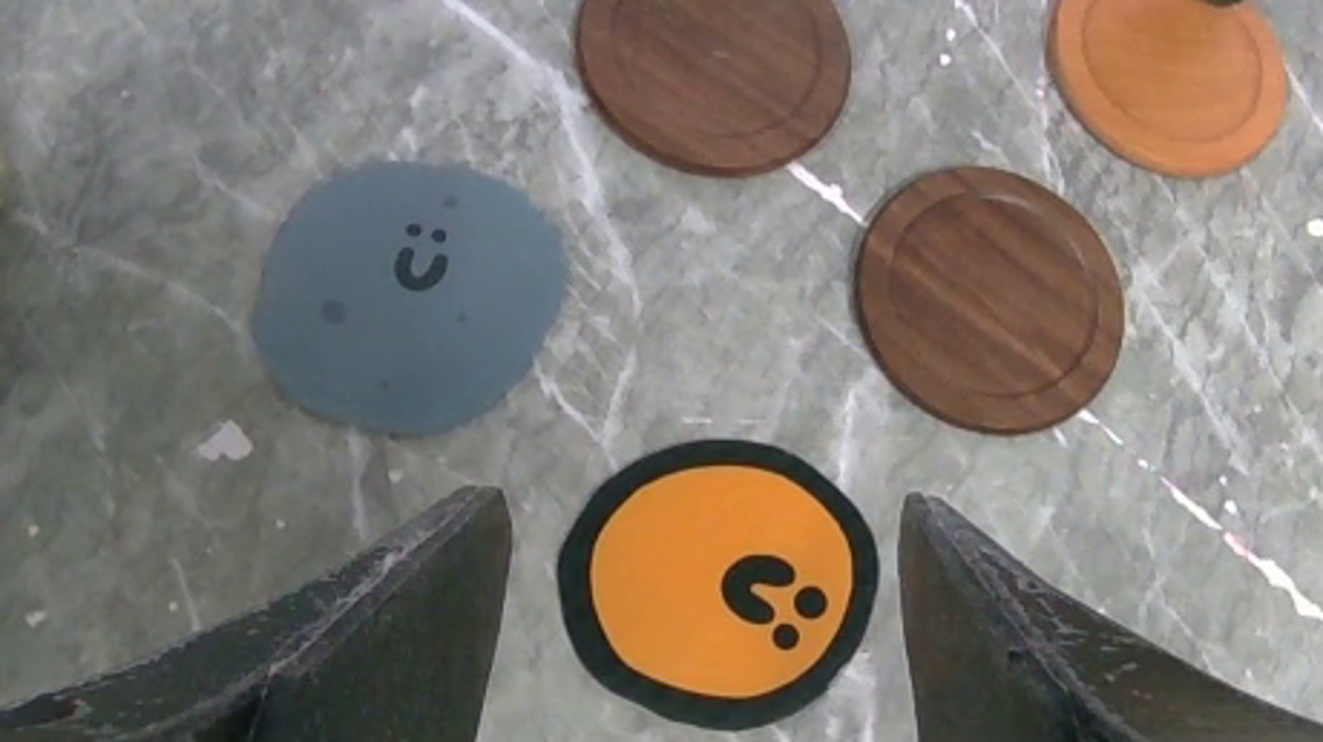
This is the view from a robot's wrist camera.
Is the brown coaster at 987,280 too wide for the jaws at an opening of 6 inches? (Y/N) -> N.
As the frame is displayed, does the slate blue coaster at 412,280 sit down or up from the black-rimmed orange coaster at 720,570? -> up
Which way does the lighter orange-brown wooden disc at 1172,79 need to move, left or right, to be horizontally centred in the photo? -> left
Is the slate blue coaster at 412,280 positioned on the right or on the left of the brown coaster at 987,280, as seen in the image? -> left
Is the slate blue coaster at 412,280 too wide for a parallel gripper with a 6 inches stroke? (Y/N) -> N.
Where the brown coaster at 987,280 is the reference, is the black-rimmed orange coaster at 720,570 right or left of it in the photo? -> left
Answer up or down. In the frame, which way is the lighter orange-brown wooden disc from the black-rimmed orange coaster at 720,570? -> up
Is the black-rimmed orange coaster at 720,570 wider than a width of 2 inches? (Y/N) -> Y.
